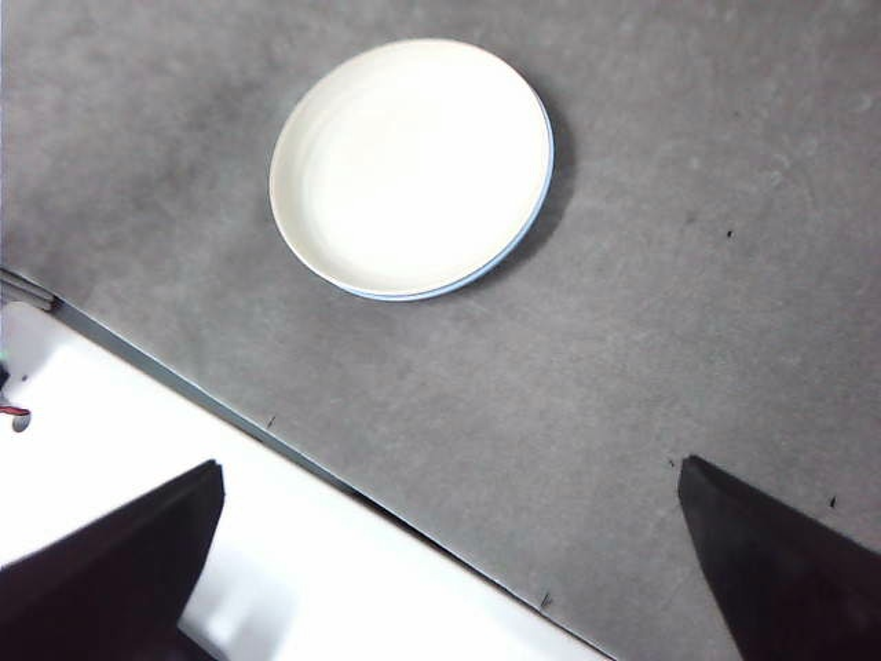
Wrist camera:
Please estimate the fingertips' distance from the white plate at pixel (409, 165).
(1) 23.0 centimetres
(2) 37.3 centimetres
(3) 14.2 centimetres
2
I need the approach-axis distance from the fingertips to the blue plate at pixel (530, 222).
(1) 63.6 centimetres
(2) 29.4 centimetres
2
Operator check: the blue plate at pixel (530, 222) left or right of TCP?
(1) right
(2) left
1
